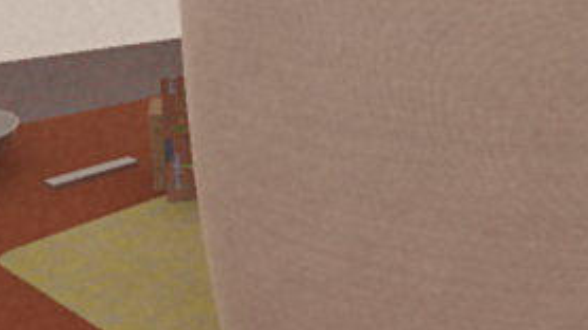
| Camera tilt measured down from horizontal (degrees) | 20 deg |
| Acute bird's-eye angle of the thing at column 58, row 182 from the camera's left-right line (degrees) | 47 deg |
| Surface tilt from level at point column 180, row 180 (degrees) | 69 deg |
